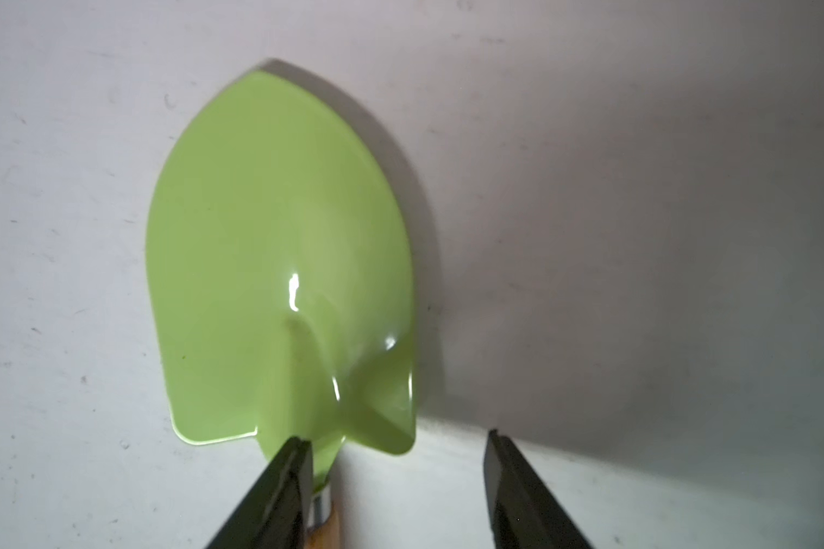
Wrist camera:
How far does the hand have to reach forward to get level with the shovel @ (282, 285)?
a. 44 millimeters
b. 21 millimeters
b
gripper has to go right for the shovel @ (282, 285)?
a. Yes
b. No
b
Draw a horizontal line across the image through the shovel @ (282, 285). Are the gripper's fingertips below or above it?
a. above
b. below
b
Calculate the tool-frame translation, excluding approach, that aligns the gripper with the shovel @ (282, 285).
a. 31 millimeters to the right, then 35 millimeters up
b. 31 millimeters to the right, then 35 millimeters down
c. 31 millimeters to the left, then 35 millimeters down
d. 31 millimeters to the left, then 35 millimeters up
d
